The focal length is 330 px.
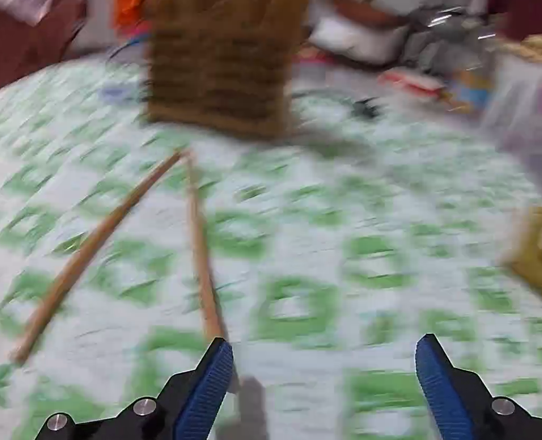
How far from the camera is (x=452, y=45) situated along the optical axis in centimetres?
67.3

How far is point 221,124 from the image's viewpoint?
0.309 metres

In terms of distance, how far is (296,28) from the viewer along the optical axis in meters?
0.245

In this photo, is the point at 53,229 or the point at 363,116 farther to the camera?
the point at 363,116

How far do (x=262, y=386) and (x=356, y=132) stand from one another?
0.334 metres

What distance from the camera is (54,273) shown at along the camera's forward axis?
156 mm

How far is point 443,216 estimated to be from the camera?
265 millimetres

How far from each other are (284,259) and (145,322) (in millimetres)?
88

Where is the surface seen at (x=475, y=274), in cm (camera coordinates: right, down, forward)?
(15.1, 3.8, 20.7)

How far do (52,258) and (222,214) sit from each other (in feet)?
0.385

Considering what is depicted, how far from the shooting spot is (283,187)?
0.255 metres

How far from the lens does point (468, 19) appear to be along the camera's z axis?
69.2 centimetres

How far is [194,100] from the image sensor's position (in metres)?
0.299

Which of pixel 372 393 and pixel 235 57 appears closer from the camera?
pixel 372 393

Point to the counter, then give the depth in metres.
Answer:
[379,216], 0.244 metres

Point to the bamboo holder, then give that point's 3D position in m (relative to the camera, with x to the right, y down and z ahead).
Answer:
(220, 73), at (-0.051, -0.136, 0.279)

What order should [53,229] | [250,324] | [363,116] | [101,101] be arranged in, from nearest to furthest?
[250,324] < [53,229] < [101,101] < [363,116]

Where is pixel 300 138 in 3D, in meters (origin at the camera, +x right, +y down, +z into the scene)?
(0.030, -0.086, 0.336)

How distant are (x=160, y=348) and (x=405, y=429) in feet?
0.385
